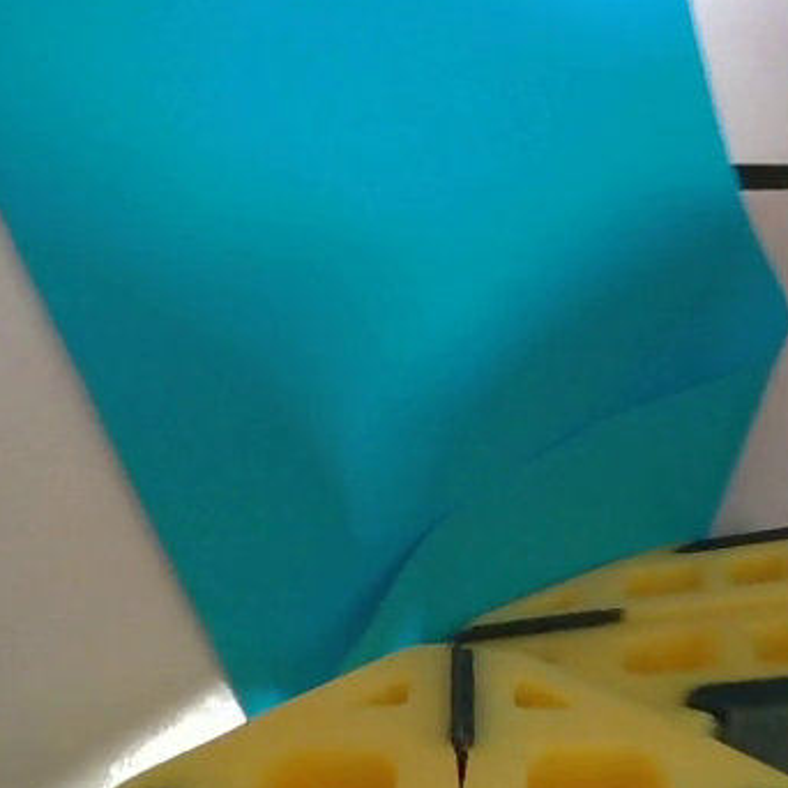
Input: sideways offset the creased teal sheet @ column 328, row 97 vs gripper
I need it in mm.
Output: left by 15 millimeters
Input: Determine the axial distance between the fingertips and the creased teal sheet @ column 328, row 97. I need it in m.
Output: about 0.033 meters
